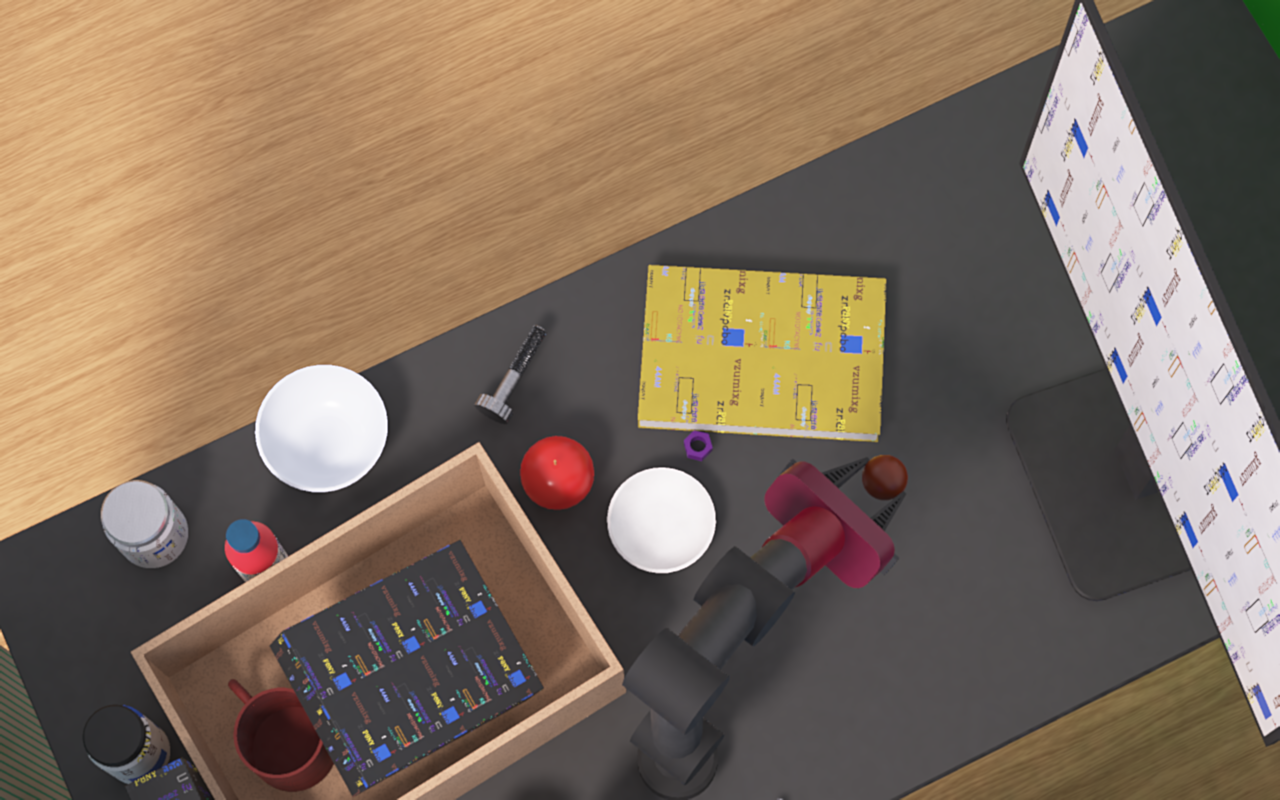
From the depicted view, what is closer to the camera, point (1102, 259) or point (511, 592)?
point (1102, 259)

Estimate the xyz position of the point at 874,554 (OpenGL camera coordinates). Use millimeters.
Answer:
(207, -136, -2131)

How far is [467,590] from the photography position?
2279mm

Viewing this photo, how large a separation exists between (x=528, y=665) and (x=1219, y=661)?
1.283 m

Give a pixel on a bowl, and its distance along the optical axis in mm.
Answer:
[321, 428], 2436 mm

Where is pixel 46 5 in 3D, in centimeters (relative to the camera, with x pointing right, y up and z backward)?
(-86.6, 57.5, -352.1)

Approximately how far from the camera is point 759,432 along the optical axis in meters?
2.428

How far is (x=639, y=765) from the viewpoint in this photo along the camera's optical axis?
2.303 m

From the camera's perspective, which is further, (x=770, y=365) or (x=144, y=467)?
(x=144, y=467)

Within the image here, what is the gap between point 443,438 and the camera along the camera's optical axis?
2435mm

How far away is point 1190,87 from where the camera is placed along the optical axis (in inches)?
99.74

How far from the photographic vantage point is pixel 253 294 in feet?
11.103

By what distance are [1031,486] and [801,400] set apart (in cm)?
24.4

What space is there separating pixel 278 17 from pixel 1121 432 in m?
1.600

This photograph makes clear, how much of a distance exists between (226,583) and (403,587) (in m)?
0.233

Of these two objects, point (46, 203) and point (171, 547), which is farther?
point (46, 203)

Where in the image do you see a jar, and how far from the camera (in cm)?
(125, 743), 223.4 cm

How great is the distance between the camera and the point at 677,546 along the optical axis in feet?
7.854

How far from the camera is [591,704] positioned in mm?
2305
